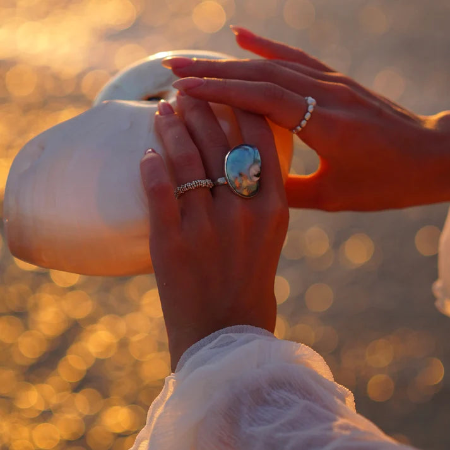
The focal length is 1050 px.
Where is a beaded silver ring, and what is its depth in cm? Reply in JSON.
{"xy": [192, 186], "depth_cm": 52.4}
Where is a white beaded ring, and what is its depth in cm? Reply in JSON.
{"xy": [307, 115], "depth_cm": 58.3}
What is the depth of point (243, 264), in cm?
50.8
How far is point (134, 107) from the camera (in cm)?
57.8
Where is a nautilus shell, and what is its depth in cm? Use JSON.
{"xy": [99, 177], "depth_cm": 54.7}
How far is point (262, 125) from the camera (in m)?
0.559
